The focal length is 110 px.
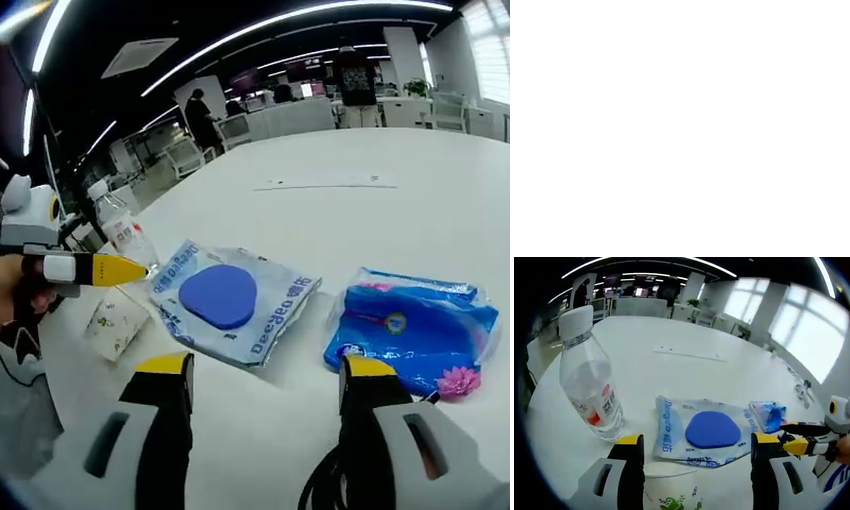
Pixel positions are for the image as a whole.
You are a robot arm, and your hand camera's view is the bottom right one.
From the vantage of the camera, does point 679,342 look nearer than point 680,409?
No

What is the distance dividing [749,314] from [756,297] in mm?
650

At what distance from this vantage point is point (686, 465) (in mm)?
141

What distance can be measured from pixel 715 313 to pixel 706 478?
10.901 ft

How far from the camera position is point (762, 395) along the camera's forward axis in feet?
1.09

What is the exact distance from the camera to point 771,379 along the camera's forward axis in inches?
18.07

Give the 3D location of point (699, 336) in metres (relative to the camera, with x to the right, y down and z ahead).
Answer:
(0.093, -0.266, 0.606)

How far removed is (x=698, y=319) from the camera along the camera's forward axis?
265.6cm

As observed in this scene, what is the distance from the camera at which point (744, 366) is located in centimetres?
46.5

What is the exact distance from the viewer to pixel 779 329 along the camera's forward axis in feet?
5.15

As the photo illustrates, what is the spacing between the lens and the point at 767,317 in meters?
1.81

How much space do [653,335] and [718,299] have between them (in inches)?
191.84

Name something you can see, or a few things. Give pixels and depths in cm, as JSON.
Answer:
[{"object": "matt blue disc", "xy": [700, 430], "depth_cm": 18.1}]

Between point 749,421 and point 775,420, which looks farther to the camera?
point 775,420

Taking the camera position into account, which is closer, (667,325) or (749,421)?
(749,421)

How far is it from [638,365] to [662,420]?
18.5 cm

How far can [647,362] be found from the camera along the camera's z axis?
12.29 inches

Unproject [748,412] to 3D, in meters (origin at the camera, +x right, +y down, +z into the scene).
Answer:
(0.156, 0.067, 0.230)
